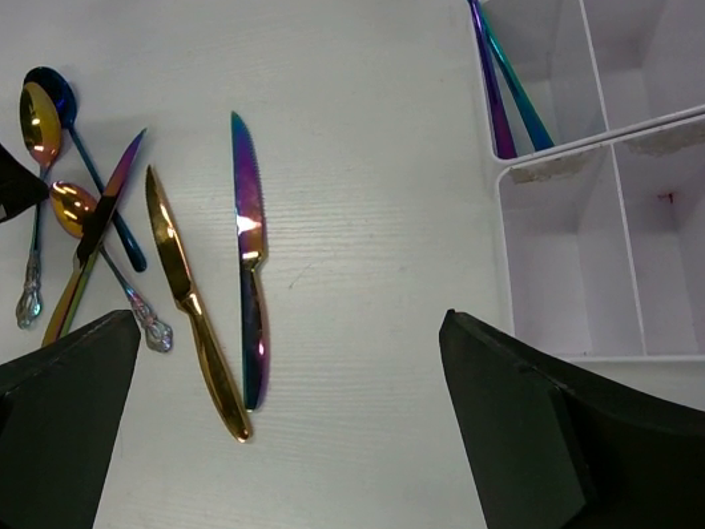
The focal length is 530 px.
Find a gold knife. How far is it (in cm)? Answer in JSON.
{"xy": [220, 383], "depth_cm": 35.3}
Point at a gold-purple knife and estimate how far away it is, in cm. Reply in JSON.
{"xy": [246, 177], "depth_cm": 37.9}
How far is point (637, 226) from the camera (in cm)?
29.0
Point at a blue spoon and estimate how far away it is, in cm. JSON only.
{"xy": [52, 81], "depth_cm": 44.1}
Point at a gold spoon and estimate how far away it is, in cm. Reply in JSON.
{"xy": [72, 204], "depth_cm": 41.0}
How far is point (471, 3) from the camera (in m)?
0.274
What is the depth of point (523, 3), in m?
0.274
